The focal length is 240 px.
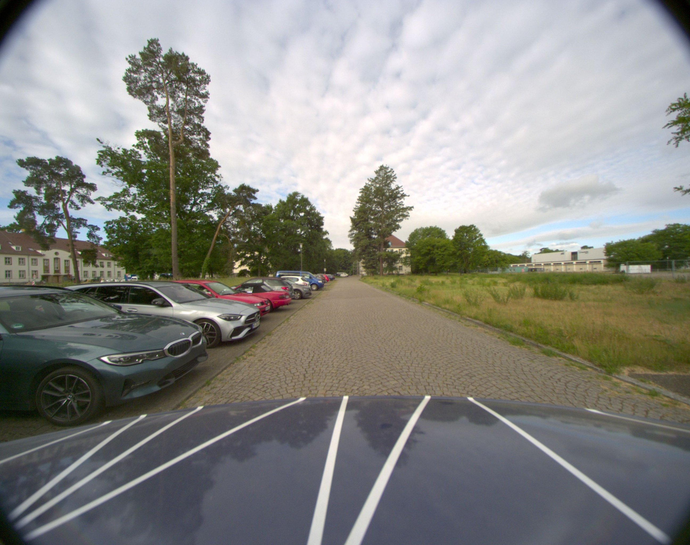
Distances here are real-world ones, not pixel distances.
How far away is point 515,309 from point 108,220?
80.7m

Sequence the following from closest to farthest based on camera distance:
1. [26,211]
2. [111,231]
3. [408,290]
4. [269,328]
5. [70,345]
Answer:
1. [70,345]
2. [269,328]
3. [408,290]
4. [26,211]
5. [111,231]

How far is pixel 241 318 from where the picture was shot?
5715 millimetres

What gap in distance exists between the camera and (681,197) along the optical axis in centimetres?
679

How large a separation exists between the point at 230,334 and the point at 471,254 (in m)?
52.8

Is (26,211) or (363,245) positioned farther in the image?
(363,245)

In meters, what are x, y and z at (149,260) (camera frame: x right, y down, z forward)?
(-47.92, -3.62, 58.95)

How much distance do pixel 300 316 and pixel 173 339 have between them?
6.62m

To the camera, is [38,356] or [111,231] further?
[111,231]

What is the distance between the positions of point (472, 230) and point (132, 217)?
79.5 meters

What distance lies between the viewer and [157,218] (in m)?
39.6

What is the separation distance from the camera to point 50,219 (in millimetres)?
39510

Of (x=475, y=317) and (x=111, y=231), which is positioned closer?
(x=475, y=317)

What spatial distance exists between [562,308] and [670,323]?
9.71ft

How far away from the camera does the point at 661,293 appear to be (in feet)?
35.7

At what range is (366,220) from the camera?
6368cm

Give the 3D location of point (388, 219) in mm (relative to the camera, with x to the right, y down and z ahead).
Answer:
(10838, -14360, 62280)

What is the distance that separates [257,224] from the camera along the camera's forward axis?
58133mm

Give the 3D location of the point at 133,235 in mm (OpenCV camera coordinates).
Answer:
(-52765, -9821, 60127)

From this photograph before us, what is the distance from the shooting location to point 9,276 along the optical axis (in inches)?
2723

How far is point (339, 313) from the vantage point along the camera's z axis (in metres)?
10.2

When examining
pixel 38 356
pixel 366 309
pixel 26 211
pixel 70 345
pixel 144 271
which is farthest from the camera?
pixel 144 271

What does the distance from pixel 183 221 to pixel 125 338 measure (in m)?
48.6
